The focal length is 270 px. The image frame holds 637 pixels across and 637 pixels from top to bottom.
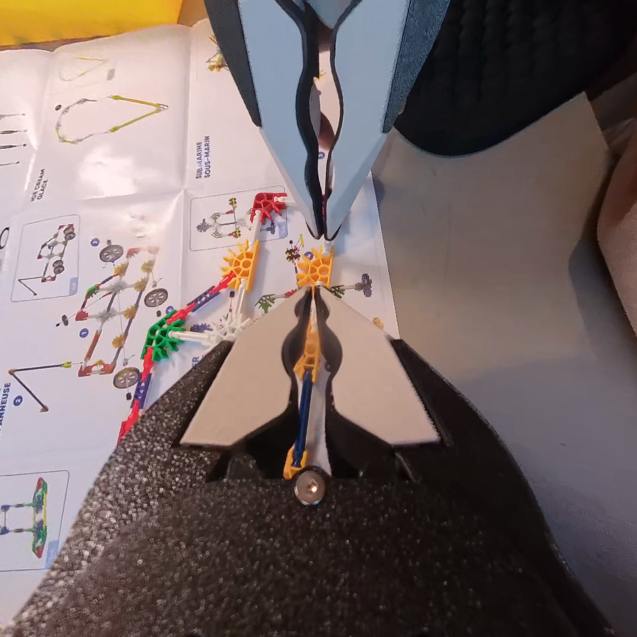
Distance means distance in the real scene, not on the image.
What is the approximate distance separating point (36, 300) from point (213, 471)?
24.1 cm

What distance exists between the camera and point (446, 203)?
184mm

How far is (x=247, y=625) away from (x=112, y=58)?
0.404 meters

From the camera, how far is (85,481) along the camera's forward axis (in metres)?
0.165

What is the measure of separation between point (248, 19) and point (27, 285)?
0.785 ft

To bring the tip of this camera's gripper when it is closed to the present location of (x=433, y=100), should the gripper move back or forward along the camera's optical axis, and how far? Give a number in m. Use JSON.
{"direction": "forward", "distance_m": 0.031}

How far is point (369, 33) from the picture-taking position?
0.321ft

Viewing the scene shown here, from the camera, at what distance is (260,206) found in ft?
0.649

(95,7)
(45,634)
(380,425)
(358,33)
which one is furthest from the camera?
(95,7)

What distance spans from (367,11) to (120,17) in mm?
312

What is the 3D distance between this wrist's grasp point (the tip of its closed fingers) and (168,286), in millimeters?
116

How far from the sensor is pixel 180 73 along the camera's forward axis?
0.241m

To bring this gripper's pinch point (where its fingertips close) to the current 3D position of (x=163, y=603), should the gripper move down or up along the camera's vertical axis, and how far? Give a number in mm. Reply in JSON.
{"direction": "down", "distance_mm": 56}

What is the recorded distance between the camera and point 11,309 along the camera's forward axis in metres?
0.201

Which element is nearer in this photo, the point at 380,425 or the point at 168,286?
the point at 380,425

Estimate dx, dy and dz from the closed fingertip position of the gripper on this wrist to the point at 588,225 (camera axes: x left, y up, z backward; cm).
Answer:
(-17.1, 4.4, -1.7)

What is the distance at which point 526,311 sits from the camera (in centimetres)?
16.1

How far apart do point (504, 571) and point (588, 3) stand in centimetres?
33.7

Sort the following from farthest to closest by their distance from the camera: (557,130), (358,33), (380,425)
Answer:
(557,130) → (358,33) → (380,425)

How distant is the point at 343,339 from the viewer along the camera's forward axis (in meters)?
0.098

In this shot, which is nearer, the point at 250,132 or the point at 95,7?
the point at 250,132

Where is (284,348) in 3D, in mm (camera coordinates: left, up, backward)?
(12, -10, -93)

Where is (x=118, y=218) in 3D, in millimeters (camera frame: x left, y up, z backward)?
(158, 79, -211)

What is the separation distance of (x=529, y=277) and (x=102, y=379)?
11.23 inches

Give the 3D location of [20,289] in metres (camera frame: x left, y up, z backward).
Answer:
(0.229, 0.022, -0.205)

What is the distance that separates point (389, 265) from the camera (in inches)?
7.02

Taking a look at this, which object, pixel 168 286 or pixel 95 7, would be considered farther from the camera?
pixel 95 7
